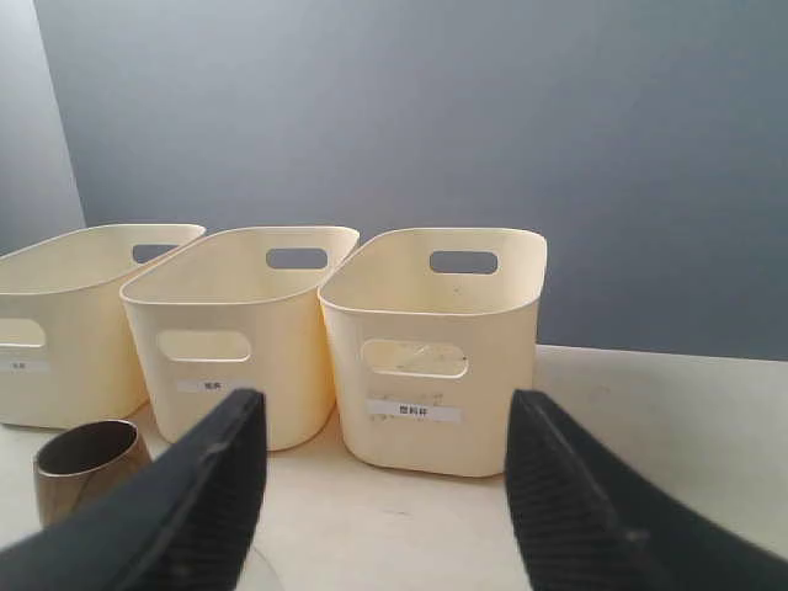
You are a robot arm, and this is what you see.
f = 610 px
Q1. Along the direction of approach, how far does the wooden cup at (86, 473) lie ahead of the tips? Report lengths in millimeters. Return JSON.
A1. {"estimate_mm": 217}

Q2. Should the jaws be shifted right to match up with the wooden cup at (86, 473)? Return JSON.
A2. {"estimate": false}

